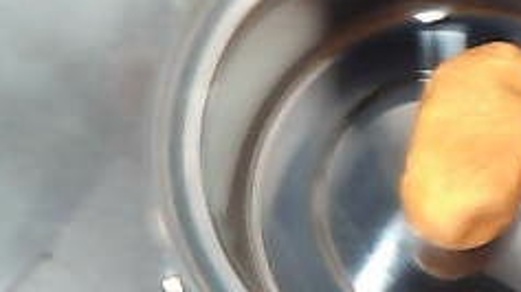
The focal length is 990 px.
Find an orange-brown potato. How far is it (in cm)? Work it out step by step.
Location: (473, 146)
Opposite edges: (448, 252), (497, 42)
Size in pixels = √((497 − 448)² + (252 − 42)²) = 216 px
True size ≈ 9.0 cm
Depth = focal length × true size ÷ size in pixels = 990 × 9.0 ÷ 216 = 41.2 cm
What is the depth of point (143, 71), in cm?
53.9
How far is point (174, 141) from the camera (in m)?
0.380
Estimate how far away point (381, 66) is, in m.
0.459
